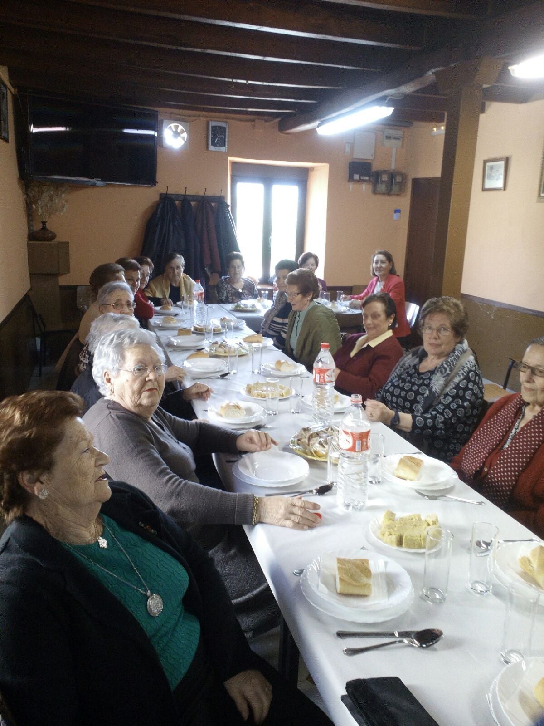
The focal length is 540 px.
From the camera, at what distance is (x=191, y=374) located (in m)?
3.03

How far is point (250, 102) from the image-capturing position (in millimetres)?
6312

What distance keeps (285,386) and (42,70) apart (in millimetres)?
4152

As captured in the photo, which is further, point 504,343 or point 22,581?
point 504,343

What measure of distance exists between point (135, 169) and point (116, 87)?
0.96m

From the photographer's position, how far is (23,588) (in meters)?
1.01

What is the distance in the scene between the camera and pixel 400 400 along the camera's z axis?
270 centimetres

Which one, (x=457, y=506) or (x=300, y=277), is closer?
(x=457, y=506)

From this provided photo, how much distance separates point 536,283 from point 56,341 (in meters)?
5.56

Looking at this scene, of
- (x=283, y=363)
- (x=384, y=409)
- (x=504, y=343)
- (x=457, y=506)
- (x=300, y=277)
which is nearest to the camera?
(x=457, y=506)

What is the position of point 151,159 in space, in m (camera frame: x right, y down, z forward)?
(-1.45, -2.44, 6.51)

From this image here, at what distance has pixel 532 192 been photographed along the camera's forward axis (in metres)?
5.40

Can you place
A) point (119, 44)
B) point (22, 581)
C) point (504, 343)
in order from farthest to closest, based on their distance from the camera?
point (504, 343), point (119, 44), point (22, 581)

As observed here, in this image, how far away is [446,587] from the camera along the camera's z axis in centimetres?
124

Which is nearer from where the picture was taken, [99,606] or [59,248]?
[99,606]

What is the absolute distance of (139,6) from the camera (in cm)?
325

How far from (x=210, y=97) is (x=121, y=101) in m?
1.07

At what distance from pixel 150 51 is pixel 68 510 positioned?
176 inches

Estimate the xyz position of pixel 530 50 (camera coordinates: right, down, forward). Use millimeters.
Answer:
(1529, -1848, 3219)

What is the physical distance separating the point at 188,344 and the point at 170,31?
7.27ft

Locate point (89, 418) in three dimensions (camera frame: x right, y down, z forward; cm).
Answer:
(-60, 18, 179)

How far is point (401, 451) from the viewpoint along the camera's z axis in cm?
206

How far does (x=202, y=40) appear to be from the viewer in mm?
3957
